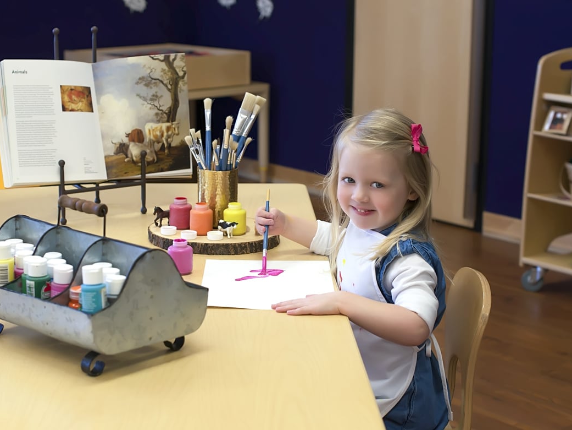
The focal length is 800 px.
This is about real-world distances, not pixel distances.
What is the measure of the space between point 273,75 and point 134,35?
104 cm

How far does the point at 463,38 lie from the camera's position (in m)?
3.93

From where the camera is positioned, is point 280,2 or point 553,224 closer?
point 553,224

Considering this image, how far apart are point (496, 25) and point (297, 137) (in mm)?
1601

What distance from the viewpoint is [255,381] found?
3.29 ft

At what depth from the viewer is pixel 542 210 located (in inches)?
133

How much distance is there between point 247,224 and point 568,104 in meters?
2.10

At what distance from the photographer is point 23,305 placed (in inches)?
41.3

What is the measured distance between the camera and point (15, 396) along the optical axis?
95cm

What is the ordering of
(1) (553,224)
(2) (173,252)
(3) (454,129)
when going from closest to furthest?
(2) (173,252) → (1) (553,224) → (3) (454,129)

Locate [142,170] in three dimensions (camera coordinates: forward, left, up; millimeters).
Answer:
(1808, 327, 101)

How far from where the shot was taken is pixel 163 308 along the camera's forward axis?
40.9 inches

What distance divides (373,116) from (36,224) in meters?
0.59

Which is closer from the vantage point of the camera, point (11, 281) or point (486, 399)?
point (11, 281)

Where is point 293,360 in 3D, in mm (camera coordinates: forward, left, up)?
(1065, -10, -194)

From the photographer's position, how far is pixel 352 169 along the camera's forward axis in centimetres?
137

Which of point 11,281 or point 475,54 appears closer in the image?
point 11,281

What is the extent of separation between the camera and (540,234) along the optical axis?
338 centimetres

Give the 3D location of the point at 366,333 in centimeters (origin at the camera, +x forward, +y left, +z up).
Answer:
(136, -14, -20)

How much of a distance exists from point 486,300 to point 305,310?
30 centimetres

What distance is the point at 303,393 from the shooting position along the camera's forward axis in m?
0.97

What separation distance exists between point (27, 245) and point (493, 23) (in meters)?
3.16

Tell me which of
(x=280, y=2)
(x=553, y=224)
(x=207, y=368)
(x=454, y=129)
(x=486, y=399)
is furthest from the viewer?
(x=280, y=2)
